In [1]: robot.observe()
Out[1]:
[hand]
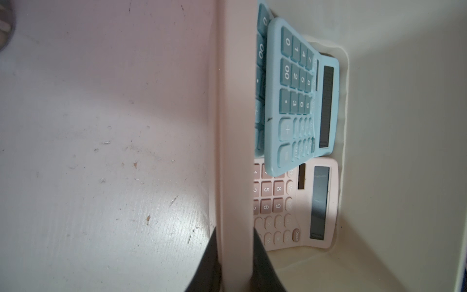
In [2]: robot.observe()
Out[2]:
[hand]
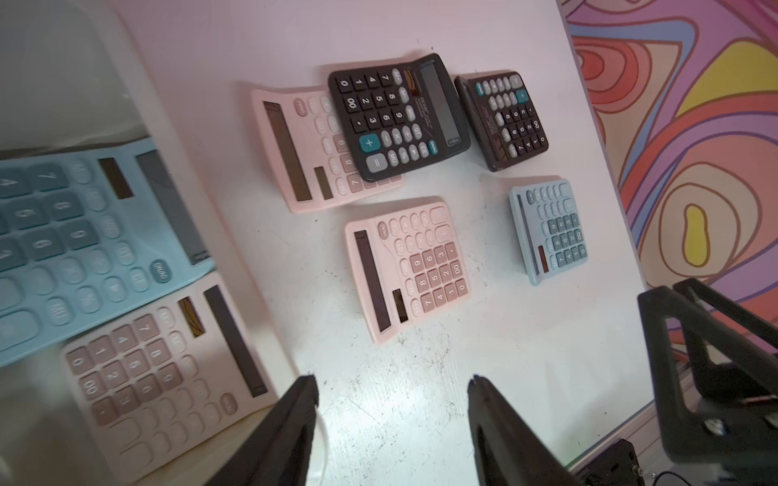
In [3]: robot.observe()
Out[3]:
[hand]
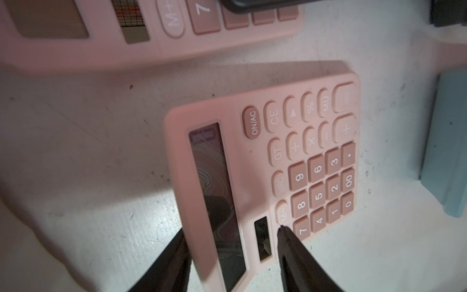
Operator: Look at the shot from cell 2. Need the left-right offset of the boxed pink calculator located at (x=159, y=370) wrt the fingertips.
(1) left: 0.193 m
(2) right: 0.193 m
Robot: (1)
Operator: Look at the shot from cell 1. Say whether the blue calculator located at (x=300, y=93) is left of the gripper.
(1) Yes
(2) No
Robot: (2)
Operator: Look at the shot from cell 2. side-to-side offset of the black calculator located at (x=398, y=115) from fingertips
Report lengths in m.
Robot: right: 0.010 m
